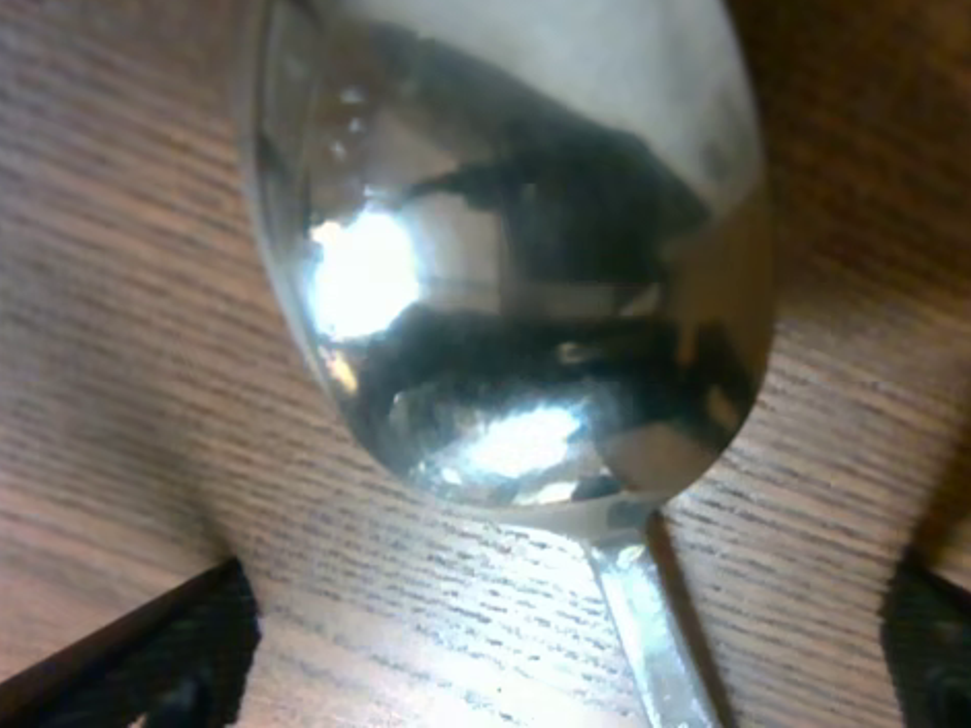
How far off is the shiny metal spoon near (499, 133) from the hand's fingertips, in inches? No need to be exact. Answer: 3
